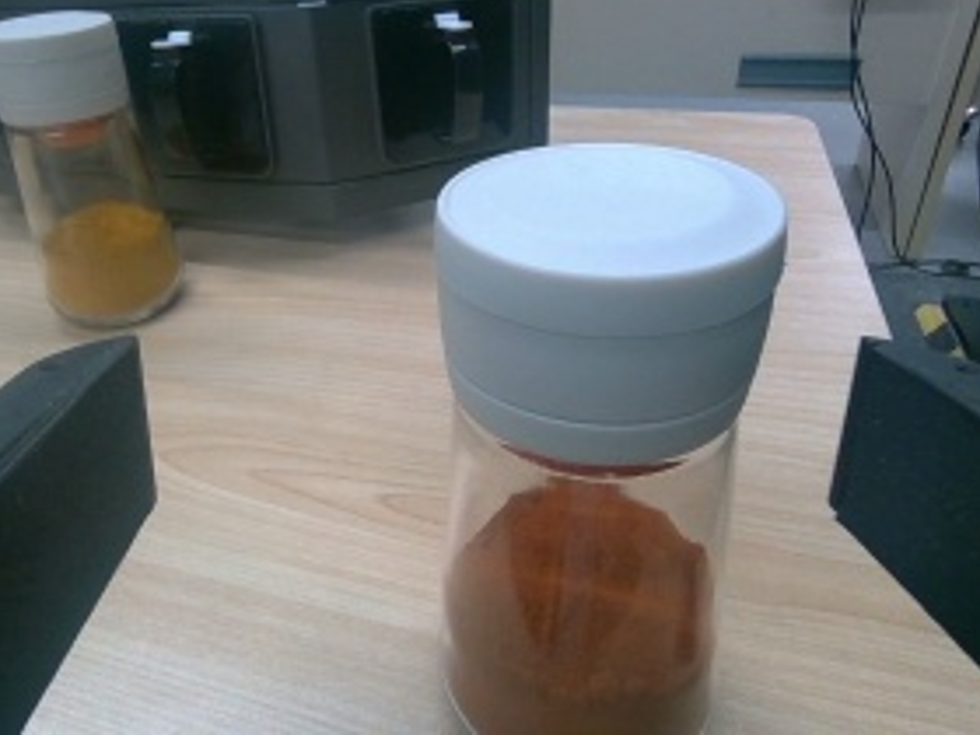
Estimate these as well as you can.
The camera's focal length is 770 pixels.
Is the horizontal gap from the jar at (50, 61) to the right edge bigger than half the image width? yes
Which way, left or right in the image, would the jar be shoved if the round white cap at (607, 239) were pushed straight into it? left
